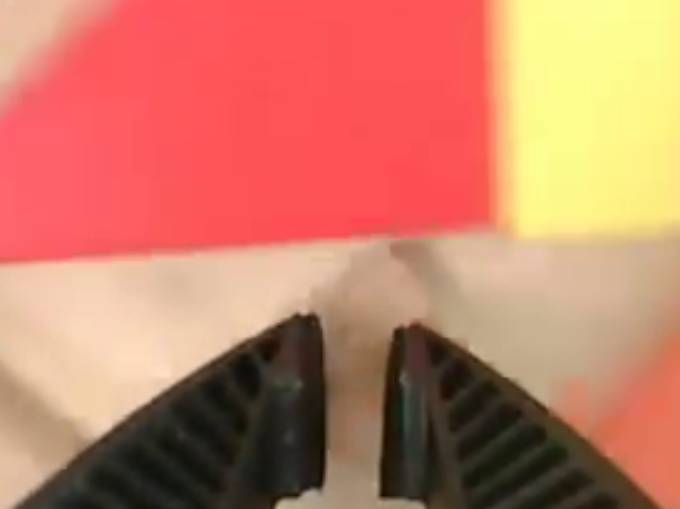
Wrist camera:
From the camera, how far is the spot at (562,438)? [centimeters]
10.5cm.

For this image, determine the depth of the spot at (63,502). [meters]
0.096m.

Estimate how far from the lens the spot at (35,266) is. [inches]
5.1in.

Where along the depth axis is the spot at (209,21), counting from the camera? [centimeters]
12.0cm.

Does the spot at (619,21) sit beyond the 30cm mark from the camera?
No.

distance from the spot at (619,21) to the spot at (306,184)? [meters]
0.039m.

